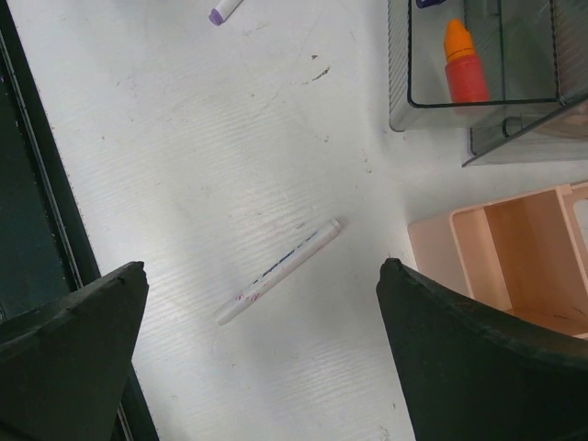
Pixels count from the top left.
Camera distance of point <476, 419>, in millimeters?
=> It's about 84mm away.
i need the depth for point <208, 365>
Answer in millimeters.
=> Estimated at 310mm.
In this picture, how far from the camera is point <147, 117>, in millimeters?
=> The depth is 329mm.
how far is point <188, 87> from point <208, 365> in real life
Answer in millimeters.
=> Estimated: 230mm.
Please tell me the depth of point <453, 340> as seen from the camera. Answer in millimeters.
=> Somewhere near 94mm.
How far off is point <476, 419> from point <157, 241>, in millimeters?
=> 280mm
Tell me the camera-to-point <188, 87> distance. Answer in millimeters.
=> Estimated at 331mm.
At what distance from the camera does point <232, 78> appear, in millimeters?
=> The depth is 332mm.
